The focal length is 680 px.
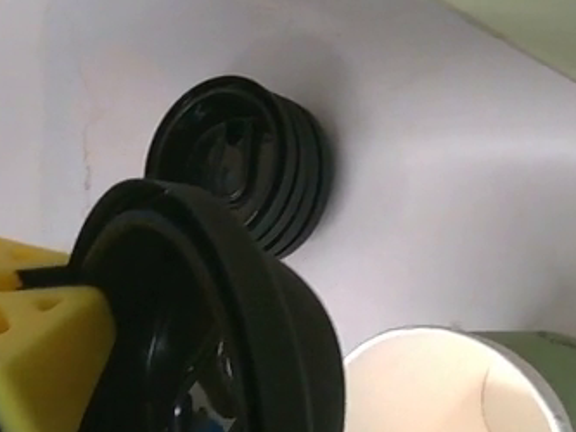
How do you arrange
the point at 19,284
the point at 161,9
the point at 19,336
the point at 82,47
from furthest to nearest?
the point at 82,47 > the point at 161,9 > the point at 19,284 > the point at 19,336

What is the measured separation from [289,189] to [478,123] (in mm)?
91

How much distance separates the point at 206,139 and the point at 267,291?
273mm

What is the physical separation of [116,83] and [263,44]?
5.49 inches

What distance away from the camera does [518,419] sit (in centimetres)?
28.8

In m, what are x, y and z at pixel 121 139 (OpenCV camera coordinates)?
(-0.115, -0.053, 0.484)

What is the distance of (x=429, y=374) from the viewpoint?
0.841 ft

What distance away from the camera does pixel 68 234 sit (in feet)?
1.73

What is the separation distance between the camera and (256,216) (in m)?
0.32

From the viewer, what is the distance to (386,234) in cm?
33.9

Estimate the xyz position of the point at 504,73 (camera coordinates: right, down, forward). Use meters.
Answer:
(0.095, -0.062, 0.303)

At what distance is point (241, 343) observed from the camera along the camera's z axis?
9.3 cm

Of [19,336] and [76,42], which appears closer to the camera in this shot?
[19,336]

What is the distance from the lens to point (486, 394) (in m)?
0.30

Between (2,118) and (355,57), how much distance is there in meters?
0.37

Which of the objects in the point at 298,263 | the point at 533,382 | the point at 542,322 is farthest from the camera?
the point at 298,263

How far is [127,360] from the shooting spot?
0.497ft

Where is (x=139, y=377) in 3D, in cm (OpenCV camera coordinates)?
(-3.3, 3.6, 15.1)

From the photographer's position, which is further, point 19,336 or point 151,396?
point 151,396

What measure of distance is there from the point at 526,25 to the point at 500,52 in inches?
6.58

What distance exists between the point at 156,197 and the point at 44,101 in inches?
18.60

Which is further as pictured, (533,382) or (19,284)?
(533,382)

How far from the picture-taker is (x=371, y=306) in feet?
1.13
